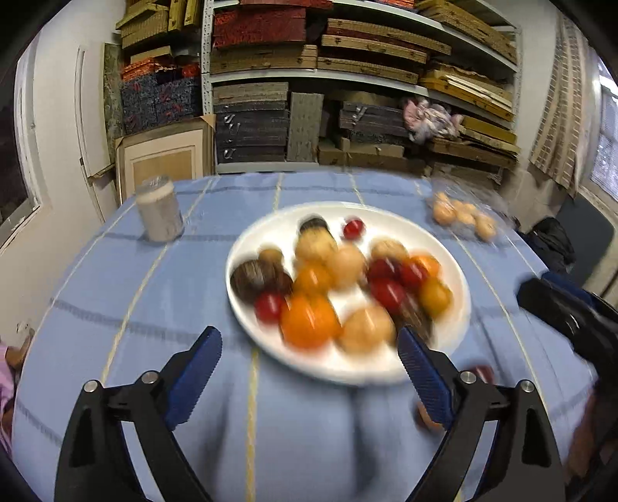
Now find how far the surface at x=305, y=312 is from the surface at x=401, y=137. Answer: ~129.0cm
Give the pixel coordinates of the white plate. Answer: x=456, y=267
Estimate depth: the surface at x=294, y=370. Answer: ~18.6cm
